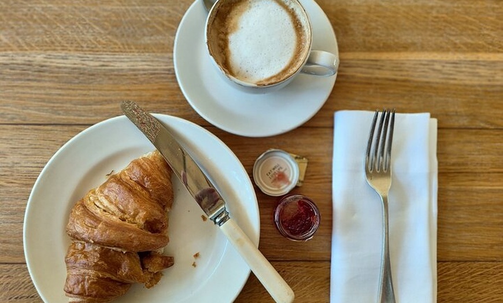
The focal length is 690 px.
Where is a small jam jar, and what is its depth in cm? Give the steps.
Position in the image: (296, 217)
Opposite edges: (284, 196), (310, 238)
Size in the image = √((310 − 284)² + (238 − 196)²) = 49 px
Actual size ≈ 4.3 cm
Depth = focal length × actual size / size in the image = 690 × 4.3 / 49 = 60.6 cm
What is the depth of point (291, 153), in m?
0.620
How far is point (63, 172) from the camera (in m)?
0.578
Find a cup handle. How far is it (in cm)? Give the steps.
Position in the image: (321, 63)
Opposite edges: (302, 67), (338, 62)
Size in the image = √((338 − 302)² + (67 − 62)²) = 36 px
Actual size ≈ 3.0 cm
Depth = focal length × actual size / size in the image = 690 × 3.0 / 36 = 57.5 cm
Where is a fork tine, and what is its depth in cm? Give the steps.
Position in the image: (378, 143)
Opposite edges: (376, 170), (383, 109)
Size in the image = √((383 − 376)² + (170 − 109)²) = 61 px
Actual size ≈ 5.4 cm
Depth = focal length × actual size / size in the image = 690 × 5.4 / 61 = 61.1 cm
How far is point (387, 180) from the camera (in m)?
0.605
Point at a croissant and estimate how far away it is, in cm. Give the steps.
Position in the image: (126, 207)
Opposite edges: (80, 240), (170, 177)
Size in the image = √((170 − 80)² + (240 − 177)²) = 110 px
Actual size ≈ 9.0 cm
Depth = focal length × actual size / size in the image = 690 × 9.0 / 110 = 56.5 cm
